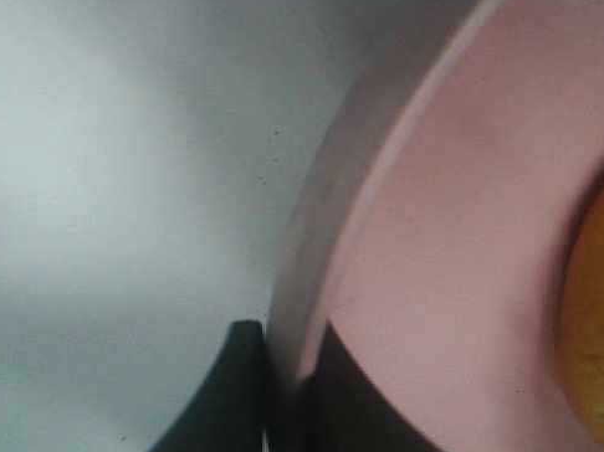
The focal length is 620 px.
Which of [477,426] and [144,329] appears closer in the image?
[477,426]

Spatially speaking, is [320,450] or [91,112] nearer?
[320,450]

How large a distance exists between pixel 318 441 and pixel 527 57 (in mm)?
84

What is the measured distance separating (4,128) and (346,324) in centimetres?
11.1

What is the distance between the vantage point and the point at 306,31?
213 mm

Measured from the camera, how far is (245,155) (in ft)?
0.696

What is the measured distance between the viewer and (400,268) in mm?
130

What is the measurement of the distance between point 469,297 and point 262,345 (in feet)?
0.192

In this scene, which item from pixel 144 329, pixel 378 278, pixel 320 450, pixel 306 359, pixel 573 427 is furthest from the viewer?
pixel 144 329

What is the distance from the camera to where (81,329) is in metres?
0.195

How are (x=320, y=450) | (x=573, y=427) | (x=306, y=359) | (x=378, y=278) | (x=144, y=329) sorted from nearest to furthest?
1. (x=320, y=450)
2. (x=306, y=359)
3. (x=378, y=278)
4. (x=573, y=427)
5. (x=144, y=329)

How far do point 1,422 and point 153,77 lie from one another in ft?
0.380

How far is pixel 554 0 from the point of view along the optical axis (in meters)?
0.117

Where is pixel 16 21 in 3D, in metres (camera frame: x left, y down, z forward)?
(0.076, -0.055, 0.162)

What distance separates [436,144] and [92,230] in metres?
0.114

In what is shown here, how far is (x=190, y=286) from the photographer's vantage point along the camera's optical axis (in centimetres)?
21.5

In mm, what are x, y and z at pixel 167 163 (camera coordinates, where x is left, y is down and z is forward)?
(43, -20, 197)

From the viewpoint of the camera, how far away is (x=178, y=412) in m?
0.232

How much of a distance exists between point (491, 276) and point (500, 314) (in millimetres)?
11

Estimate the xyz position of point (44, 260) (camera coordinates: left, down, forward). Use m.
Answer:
(0.077, 0.010, 0.182)

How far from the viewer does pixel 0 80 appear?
16.4 centimetres

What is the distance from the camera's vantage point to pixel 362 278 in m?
0.125

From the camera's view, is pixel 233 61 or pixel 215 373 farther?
pixel 233 61
